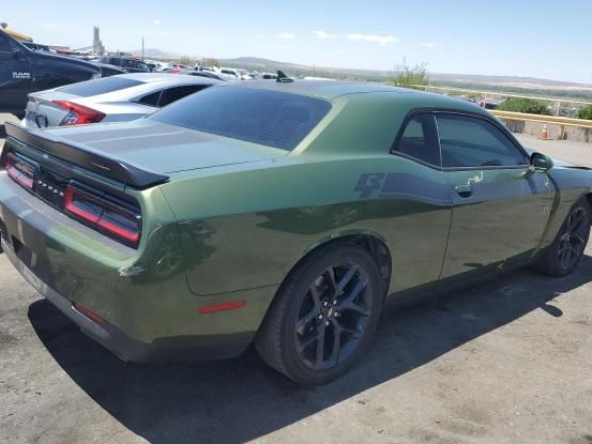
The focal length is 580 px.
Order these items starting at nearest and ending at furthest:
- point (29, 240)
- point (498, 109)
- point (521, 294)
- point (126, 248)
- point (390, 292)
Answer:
1. point (126, 248)
2. point (29, 240)
3. point (390, 292)
4. point (521, 294)
5. point (498, 109)

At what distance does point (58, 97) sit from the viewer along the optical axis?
672cm

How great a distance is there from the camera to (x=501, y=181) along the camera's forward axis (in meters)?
3.89

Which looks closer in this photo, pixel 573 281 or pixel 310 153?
pixel 310 153

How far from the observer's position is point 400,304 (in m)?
3.50

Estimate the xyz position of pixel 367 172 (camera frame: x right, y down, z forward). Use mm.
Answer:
(375, -257, 3043)

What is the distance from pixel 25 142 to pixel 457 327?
292 cm

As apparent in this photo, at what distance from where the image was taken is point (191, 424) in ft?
8.82

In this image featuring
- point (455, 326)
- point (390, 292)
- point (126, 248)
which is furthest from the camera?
point (455, 326)

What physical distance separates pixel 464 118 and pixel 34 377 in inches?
118

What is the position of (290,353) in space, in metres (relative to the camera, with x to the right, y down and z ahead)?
(-0.03, 0.65, 2.85)

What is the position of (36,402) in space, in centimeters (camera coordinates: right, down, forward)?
(-122, 85, 275)

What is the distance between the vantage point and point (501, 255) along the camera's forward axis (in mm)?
4056

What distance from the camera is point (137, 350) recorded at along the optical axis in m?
2.42

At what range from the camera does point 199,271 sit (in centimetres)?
238

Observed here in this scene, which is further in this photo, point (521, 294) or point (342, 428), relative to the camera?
point (521, 294)

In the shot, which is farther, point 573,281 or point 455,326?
point 573,281

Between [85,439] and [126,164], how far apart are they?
1.20 m

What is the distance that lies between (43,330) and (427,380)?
225 centimetres

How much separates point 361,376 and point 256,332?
804mm

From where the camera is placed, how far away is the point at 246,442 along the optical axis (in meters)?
2.60

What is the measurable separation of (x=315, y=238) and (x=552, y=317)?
2.47 metres

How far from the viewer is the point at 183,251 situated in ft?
7.61
